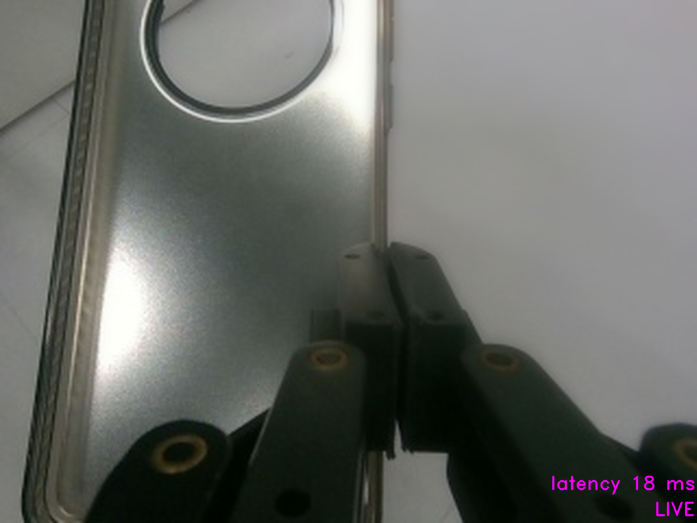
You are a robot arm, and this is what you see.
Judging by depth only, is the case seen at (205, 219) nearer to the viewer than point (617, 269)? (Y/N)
Y.
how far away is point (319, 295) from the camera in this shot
About 9.8 centimetres.
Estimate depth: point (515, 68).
About 27.2 centimetres.
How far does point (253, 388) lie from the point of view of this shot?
About 9.4 centimetres.
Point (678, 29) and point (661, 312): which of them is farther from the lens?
Point (678, 29).
